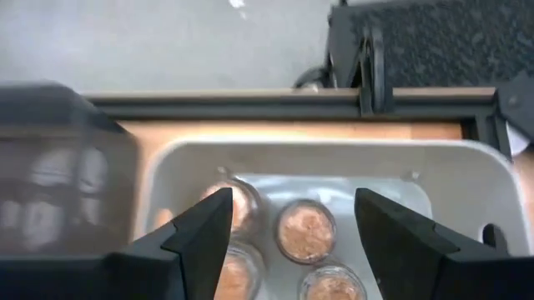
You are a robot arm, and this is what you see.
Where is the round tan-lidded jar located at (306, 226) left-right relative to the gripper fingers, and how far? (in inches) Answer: My estimate is 0.5 inches right.
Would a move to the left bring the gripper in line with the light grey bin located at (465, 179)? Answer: no
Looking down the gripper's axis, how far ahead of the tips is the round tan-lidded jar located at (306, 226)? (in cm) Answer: About 3.5 centimetres.
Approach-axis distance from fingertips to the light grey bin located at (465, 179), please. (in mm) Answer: Approx. 47 millimetres.
